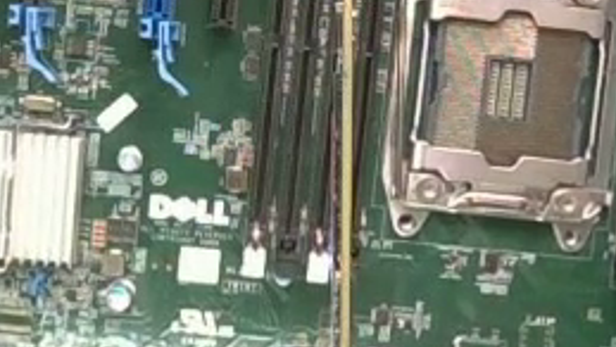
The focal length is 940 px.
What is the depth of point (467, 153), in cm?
30.9
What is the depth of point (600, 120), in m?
0.31
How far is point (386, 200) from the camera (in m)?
0.31
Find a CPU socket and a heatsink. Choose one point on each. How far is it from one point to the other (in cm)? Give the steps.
CPU socket: pixel (510, 48), depth ≈ 30.9 cm
Heatsink: pixel (5, 184), depth ≈ 30.1 cm
Gap in the image plane ≈ 17.0 cm
Depth gap = 30.9 − 30.1 = 0.8 cm
Straight-line distance = √(gap in the image plane² + depth gap²) = √(17.0² + 0.8²) = 17.0 cm
